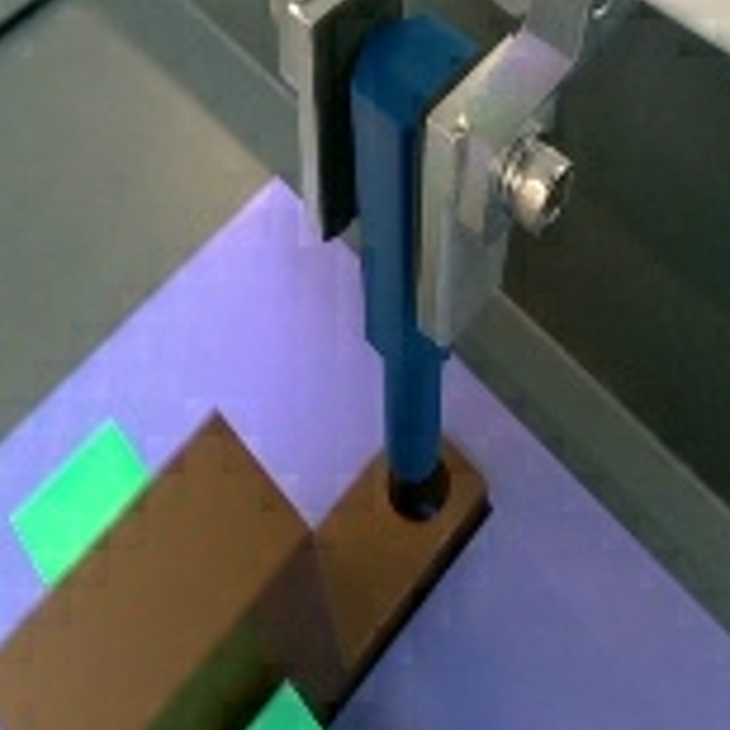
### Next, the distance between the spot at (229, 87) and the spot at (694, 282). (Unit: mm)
about 249 millimeters

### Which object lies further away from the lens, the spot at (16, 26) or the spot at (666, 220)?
the spot at (16, 26)

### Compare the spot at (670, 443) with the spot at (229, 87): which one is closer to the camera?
the spot at (670, 443)

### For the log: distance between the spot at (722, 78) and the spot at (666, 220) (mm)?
about 42 millimeters

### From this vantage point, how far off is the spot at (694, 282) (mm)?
about 259 millimeters

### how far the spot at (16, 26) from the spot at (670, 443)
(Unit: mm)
about 394 millimeters

